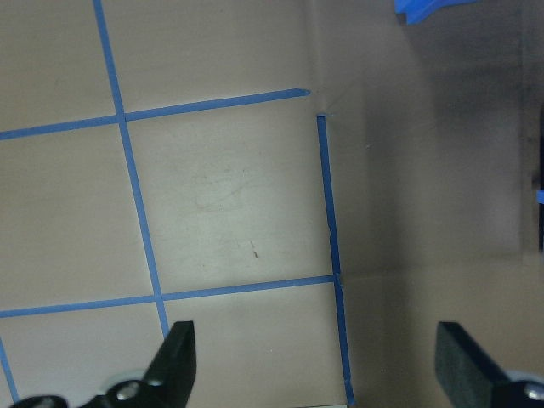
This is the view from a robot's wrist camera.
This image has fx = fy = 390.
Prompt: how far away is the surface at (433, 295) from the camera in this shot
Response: 51.3 centimeters.

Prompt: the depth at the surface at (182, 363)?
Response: 12.6 centimeters.

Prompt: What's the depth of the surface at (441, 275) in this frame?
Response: 50.7 centimeters.

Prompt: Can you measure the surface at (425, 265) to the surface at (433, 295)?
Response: 4.3 centimeters.

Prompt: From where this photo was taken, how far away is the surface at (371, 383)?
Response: 54.4 centimeters.

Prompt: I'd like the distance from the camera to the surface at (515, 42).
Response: 44.5 centimeters.

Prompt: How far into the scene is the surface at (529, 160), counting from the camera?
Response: 47.2 centimeters.

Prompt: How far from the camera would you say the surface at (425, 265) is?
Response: 50.5 centimeters.

